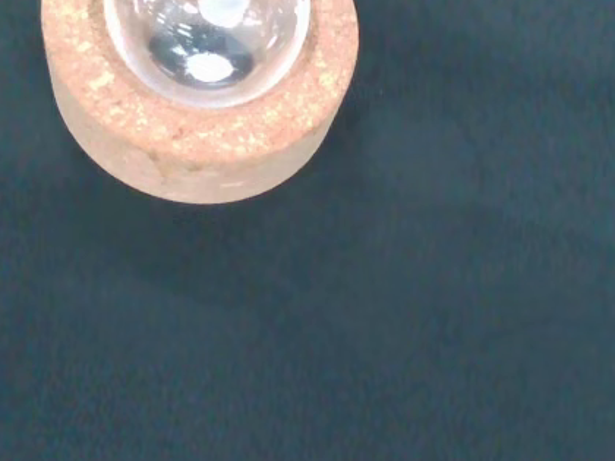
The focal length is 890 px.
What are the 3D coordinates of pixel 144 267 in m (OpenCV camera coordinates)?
(-0.042, 0.009, 0.229)

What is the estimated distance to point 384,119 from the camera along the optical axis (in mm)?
258

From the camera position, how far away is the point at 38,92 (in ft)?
0.79

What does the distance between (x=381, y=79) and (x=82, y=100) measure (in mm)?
91

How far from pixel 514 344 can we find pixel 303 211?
6.8 cm

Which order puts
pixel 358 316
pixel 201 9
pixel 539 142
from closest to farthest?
pixel 201 9 < pixel 358 316 < pixel 539 142

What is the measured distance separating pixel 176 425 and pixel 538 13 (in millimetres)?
167

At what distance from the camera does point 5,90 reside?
9.35 inches

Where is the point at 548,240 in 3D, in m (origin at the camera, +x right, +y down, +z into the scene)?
(0.069, 0.003, 0.255)

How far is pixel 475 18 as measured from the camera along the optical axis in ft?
0.90

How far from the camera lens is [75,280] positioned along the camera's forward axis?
0.737 ft

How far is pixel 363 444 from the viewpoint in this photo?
0.739ft

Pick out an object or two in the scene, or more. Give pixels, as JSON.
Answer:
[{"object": "small clear round-bottom flask", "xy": [207, 12]}]

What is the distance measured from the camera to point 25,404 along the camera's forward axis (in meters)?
0.21

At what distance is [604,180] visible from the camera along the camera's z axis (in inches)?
10.45

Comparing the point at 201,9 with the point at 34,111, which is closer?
the point at 201,9

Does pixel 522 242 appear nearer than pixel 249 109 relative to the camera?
No
